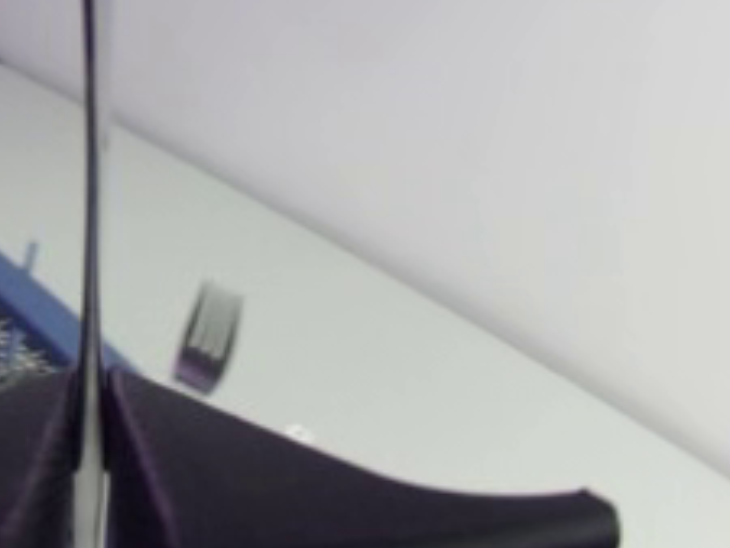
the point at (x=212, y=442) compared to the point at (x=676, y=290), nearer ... point at (x=212, y=442)
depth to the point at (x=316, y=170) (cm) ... 77.9
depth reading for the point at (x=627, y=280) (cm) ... 67.8
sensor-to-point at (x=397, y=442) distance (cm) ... 56.0
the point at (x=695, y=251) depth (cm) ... 63.9
